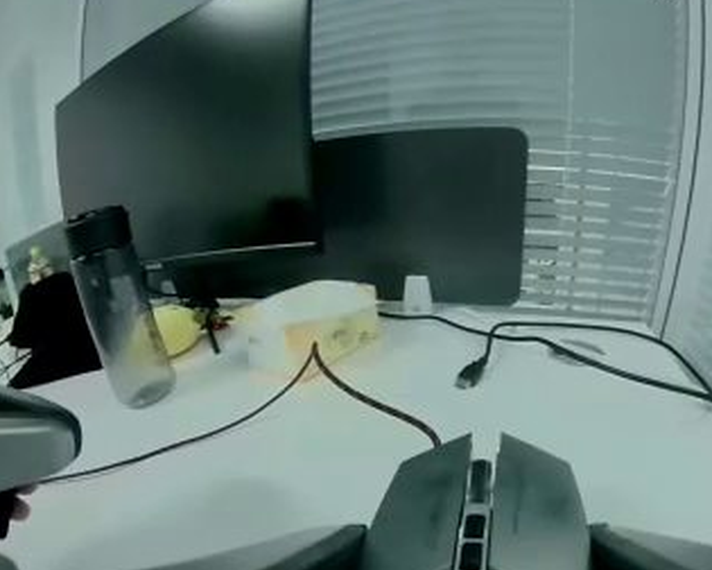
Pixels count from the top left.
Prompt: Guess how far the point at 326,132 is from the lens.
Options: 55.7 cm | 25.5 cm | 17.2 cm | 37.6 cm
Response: 55.7 cm

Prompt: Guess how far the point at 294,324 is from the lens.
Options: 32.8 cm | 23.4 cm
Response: 32.8 cm

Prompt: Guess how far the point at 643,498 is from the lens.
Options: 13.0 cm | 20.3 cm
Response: 13.0 cm

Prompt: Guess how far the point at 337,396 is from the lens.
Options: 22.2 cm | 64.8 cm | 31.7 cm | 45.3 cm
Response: 31.7 cm

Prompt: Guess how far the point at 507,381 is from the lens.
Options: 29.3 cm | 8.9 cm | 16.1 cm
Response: 29.3 cm

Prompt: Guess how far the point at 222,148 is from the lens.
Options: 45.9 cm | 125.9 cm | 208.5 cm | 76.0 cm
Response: 45.9 cm

